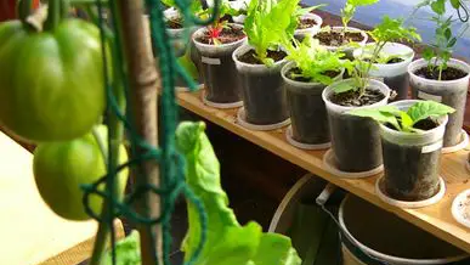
Which has the larger depth value, the potted plant @ <439, 55> or the bamboo stake @ <146, 174>?
A. the potted plant B. the bamboo stake

A

Taking point <136, 105> as the closer one, how much farther is the plastic plant pot @ <412, 159>?
A. 0.762 m B. 1.093 m

A

In this image, which is closer: point <23, 62> or the white plastic pot @ <443, 95>?
A. point <23, 62> B. the white plastic pot @ <443, 95>

A

How far is the bamboo stake @ <146, 174> away from point <136, 105>?
A. 0.039 m B. 0.020 m

A

How long would a straight line from the white plastic pot @ <443, 95> to the plastic plant pot @ <412, 159> be?
A. 0.130 m B. 0.078 m C. 0.028 m D. 0.047 m

A

What's the z-distance of point <0, 100> from the camera?
A. 2.698 m B. 1.310 m C. 0.637 m

C

